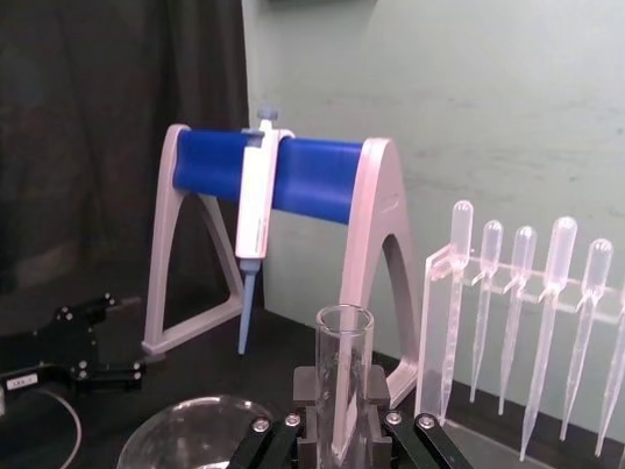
greater camera distance (the surface at (300, 222), the test tube @ (342, 379)):
The surface at (300, 222).
the surface at (352, 428) distance from lens:
142 mm.
the surface at (183, 425) or the surface at (15, 296) nearer camera:
The surface at (183, 425).
nearer of the surface at (391, 158) and the surface at (491, 434):
The surface at (391, 158).
estimated 3D distance, the surface at (15, 296) to the test tube @ (342, 379):
763 mm.
the surface at (559, 122) range from camera:
644 mm.
the surface at (300, 222) → the surface at (352, 428) length:
859 mm.
